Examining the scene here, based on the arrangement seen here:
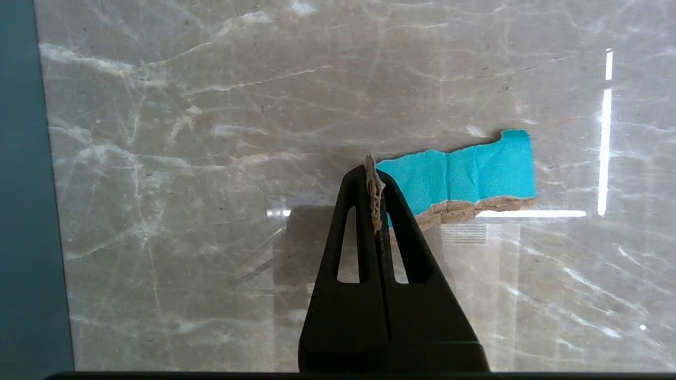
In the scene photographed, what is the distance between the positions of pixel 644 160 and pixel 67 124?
0.236 m

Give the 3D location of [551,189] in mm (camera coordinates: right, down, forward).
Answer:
(88, -2, 139)

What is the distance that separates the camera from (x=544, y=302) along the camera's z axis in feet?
0.464

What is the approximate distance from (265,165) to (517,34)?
4.50 inches

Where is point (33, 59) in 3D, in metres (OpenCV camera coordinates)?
(-0.123, -0.055, 0.139)

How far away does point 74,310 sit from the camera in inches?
5.51

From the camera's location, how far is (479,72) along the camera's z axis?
137mm

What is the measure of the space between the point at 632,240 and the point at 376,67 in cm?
12.8

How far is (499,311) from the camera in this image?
14.1 centimetres

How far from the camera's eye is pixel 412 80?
13.7 centimetres

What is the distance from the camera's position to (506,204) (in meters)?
0.140

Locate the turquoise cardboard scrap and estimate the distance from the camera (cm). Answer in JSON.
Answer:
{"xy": [465, 177], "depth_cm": 14.0}

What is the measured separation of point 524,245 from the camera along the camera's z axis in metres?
0.140

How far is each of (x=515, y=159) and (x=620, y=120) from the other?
0.046 metres

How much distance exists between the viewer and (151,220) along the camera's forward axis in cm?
13.8
